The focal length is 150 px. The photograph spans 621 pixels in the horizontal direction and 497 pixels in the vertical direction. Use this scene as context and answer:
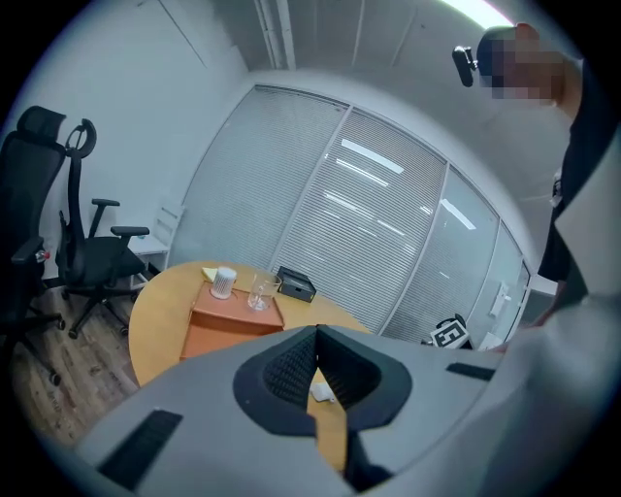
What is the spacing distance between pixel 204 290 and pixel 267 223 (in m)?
0.829

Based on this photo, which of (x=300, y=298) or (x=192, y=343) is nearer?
(x=192, y=343)

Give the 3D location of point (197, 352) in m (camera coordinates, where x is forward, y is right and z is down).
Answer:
(0.219, -0.237, 0.214)

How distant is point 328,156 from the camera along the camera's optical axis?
1061 millimetres

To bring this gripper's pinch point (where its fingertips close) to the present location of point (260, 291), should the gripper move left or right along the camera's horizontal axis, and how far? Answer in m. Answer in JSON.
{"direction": "left", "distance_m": 0.145}

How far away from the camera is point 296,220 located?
109.2 centimetres

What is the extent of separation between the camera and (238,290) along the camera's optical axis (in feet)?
1.401

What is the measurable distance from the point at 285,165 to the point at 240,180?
40.3 cm

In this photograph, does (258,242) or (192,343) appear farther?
(258,242)

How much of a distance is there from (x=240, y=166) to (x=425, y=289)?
6.353ft

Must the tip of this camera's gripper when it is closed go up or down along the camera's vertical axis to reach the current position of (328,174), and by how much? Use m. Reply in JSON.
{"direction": "up", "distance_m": 0.643}

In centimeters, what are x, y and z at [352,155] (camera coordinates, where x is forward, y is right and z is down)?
(105.4, 32.9, -76.6)

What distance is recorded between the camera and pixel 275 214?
3.599ft

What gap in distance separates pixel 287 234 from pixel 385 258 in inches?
30.91

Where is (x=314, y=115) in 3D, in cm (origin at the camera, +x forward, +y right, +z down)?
(105.3, 2.4, -122.3)

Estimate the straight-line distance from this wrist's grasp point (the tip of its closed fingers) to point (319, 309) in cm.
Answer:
71.0

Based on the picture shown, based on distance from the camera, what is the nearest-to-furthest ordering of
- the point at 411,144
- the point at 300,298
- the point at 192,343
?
the point at 192,343 → the point at 300,298 → the point at 411,144

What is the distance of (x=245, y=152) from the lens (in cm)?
108.2

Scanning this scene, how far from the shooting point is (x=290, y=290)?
747 mm

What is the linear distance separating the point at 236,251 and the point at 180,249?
64.8 centimetres

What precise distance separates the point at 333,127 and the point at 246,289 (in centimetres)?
140.1

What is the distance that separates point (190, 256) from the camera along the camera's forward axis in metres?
1.138

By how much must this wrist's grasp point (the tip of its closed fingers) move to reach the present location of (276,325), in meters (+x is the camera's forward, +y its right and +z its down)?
(0.255, -0.106, 0.153)

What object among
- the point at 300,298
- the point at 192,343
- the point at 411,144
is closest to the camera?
the point at 192,343

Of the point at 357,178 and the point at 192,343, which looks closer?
the point at 192,343

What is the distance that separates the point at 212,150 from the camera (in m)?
1.086

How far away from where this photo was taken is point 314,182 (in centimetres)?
107.3
